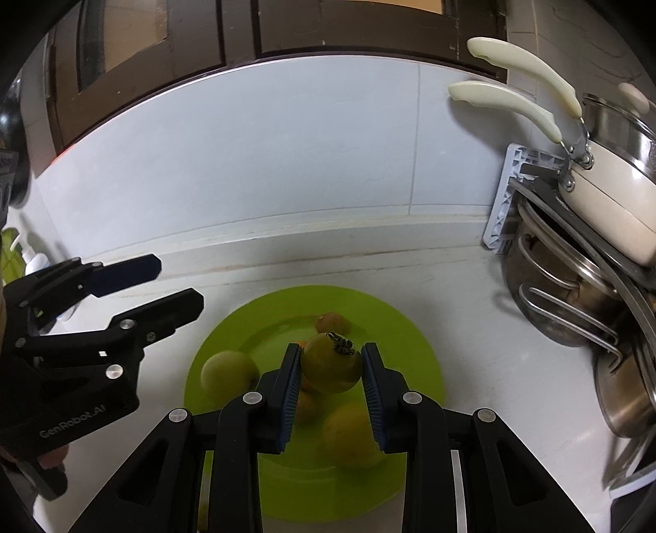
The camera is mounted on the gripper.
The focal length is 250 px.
Range to the yellow fruit near x=349, y=434? A rough figure will do. Write numbers in words. -> One hundred thirty-seven millimetres.
How far back from the lens is the small brown fruit near x=330, y=323? A rough figure will do. Write numbers in words. -> Two hundred twenty-six millimetres.
what depth is the yellow-green tomato near x=331, y=362 at
A rough figure will do. Write numbers in words. -> Ninety-nine millimetres.
Could you check which is nearer to the camera, the pale green pear-like fruit near x=228, y=371 or the lime-green plate near x=414, y=340? -> The pale green pear-like fruit.
Which is the more faraway one, the point at x=357, y=385 or the point at x=495, y=234? -> The point at x=495, y=234.
Camera-wise, the point at x=328, y=362 or the point at x=401, y=158, which is closer? -> The point at x=328, y=362.
Give me the range from the camera to the point at x=200, y=86. A rough figure will do. Write numbers in words. -> One hundred seventy-six millimetres.
